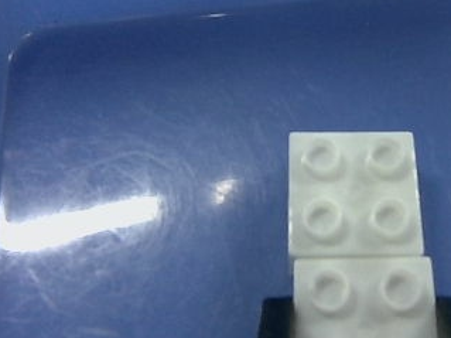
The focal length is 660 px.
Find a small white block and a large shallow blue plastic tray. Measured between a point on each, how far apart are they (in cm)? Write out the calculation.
Small white block: at (355, 194), depth ~ 15.9 cm
Large shallow blue plastic tray: at (94, 72), depth ~ 19.9 cm
Offset in the image plane ~ 8.3 cm
Depth offset = 19.9 - 15.9 = 4.0 cm
Total distance = sqrt(offset in the image plane**2 + depth offset**2) = sqrt(8.3**2 + 4.0**2) = 9.2 cm
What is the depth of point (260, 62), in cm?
20.1
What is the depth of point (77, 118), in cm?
19.1
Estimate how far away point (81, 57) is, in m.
0.202
